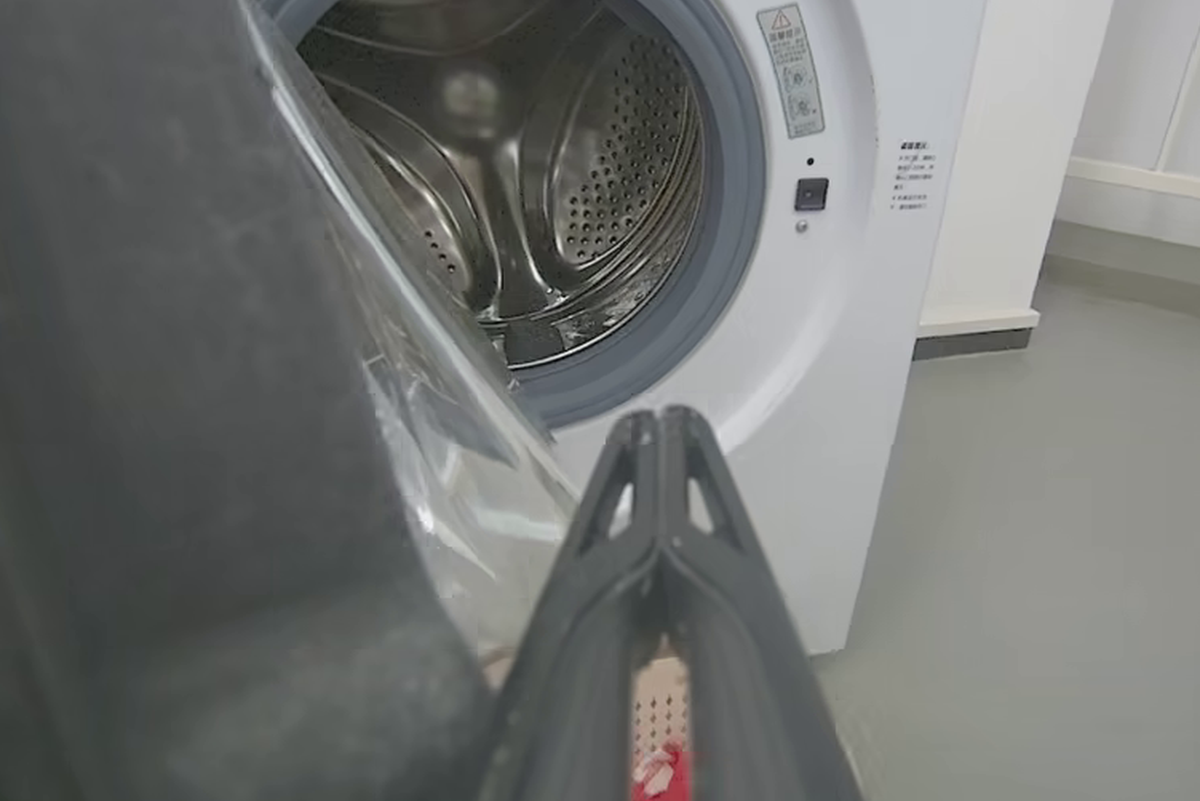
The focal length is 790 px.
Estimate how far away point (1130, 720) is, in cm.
75.0
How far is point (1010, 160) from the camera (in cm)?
123.3
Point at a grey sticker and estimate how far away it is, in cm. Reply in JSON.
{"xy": [788, 72], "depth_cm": 49.0}
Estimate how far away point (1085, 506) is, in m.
1.034
